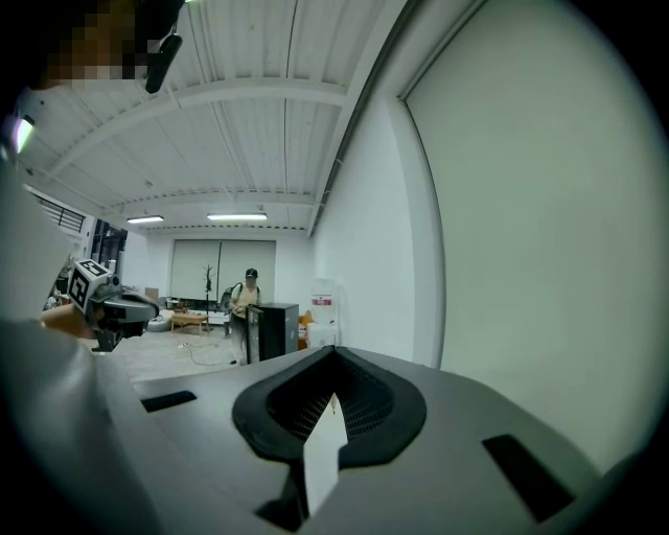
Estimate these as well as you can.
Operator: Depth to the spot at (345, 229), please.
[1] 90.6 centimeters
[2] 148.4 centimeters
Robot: [2] 148.4 centimeters
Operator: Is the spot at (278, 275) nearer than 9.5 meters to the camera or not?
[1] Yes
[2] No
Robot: [1] Yes
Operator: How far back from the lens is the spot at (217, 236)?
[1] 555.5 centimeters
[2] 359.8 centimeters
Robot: [2] 359.8 centimeters
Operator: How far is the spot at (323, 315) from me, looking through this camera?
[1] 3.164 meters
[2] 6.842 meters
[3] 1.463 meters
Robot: [3] 1.463 meters
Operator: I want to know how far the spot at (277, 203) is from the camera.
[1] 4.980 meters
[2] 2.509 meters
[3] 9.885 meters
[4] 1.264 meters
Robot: [2] 2.509 meters
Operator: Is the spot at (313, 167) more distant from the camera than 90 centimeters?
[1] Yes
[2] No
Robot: [1] Yes
